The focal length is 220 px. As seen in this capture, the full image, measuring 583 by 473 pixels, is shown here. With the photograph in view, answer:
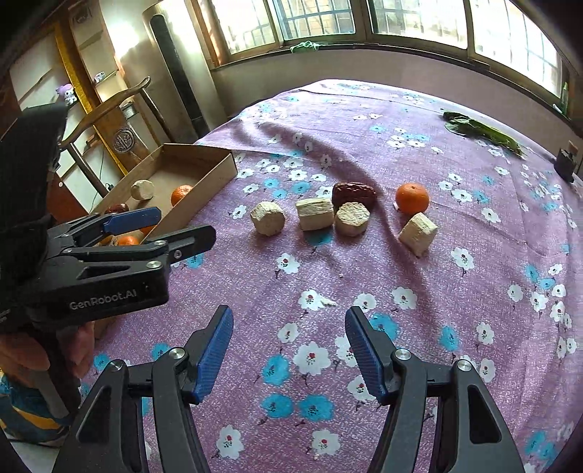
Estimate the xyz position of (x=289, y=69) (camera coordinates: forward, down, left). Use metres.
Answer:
(1.141, -1.223, -0.009)

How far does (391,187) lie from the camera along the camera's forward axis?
0.722 ft

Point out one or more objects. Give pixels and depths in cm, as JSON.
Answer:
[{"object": "wooden chair", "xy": [120, 120], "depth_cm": 55.8}, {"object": "dark red date", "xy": [353, 194], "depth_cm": 20.0}]

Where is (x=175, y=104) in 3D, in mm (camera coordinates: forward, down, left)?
(1443, -1259, 969)

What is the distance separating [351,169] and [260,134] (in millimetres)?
218

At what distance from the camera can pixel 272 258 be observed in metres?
0.199

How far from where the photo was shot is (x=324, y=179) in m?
0.254

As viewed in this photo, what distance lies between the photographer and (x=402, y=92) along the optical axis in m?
0.422

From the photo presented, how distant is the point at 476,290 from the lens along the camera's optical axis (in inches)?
5.35

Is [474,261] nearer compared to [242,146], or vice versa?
[474,261]

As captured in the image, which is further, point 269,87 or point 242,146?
point 269,87

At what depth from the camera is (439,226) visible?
0.179 m

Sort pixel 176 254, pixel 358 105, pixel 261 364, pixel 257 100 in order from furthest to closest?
pixel 257 100 > pixel 358 105 > pixel 261 364 > pixel 176 254

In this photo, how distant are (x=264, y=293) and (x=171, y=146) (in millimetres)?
337

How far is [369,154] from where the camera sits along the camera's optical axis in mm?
267

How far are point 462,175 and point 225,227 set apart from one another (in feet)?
1.009

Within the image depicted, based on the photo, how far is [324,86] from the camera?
50.3 cm

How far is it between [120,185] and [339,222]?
0.383 m
